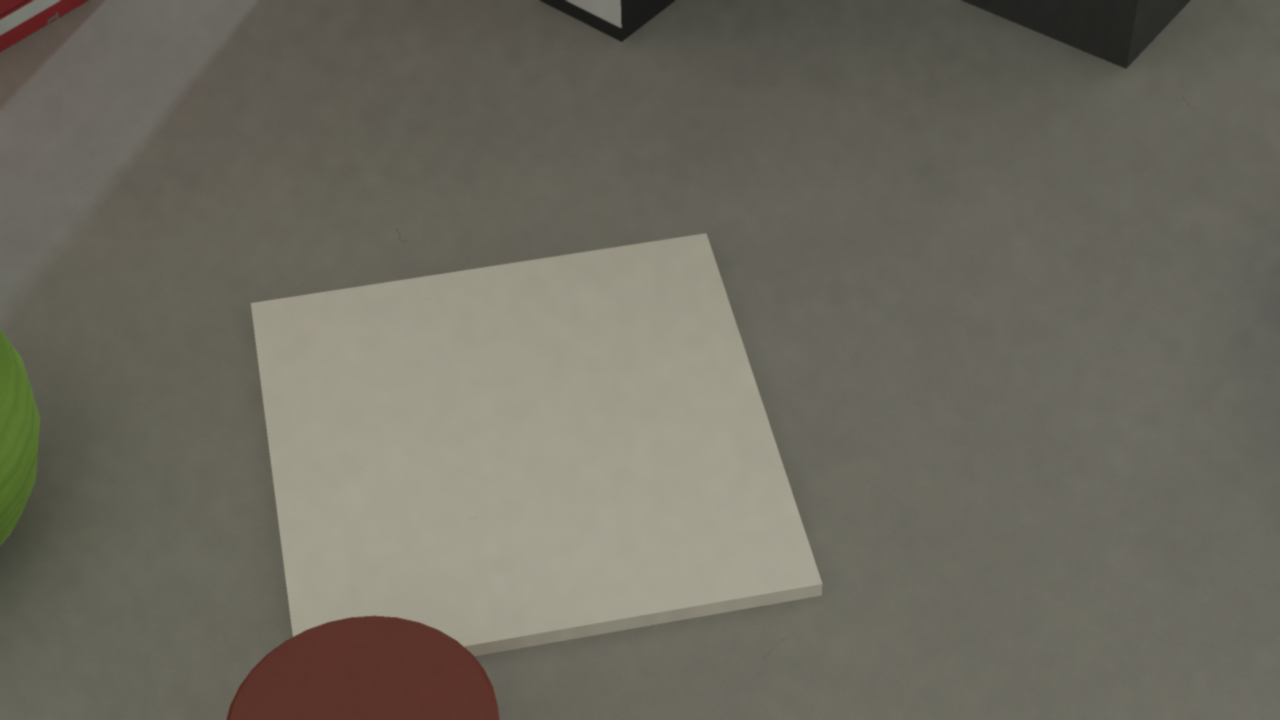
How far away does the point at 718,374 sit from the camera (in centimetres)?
51.0

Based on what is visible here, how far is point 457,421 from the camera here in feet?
1.647

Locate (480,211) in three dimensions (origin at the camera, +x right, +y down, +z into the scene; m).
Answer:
(-0.038, -0.035, 0.554)

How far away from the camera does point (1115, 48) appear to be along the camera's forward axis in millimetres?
584

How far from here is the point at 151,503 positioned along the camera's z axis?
0.492m

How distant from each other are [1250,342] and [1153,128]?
0.074 m

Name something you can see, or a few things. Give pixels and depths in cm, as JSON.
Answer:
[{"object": "tile", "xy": [527, 450], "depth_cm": 49.6}]

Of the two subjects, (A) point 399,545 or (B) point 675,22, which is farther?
(B) point 675,22

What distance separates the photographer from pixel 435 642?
0.414 metres

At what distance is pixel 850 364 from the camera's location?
517mm

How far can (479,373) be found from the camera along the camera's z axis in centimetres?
51.2

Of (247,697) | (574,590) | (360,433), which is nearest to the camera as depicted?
(247,697)

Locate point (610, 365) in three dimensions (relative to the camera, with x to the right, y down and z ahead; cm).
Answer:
(-0.7, 0.1, 51.3)

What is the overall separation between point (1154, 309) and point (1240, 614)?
0.087 meters

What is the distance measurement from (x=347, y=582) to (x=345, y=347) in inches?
2.64

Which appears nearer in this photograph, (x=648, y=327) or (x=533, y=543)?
(x=533, y=543)

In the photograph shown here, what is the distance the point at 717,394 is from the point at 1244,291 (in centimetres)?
12.6

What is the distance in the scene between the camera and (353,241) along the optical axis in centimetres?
54.8
